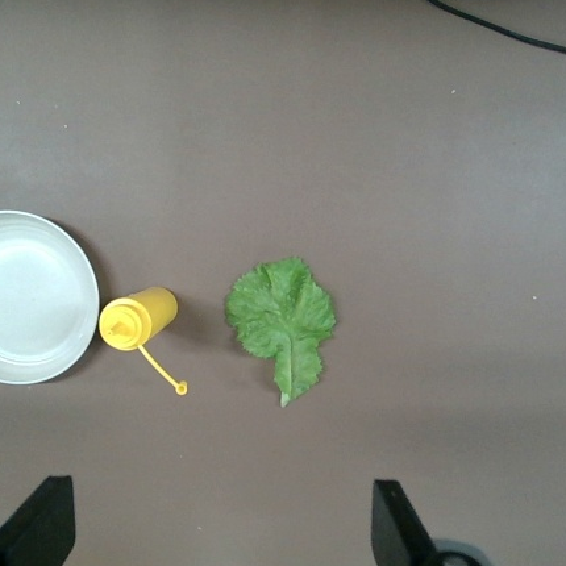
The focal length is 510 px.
Query: Does the green lettuce leaf have a width smaller than 7 centimetres? Reply YES or NO.
Result: NO
Query: Using the green lettuce leaf as the anchor, say whether the yellow squeeze bottle is right or left of it in the image.
Result: Left
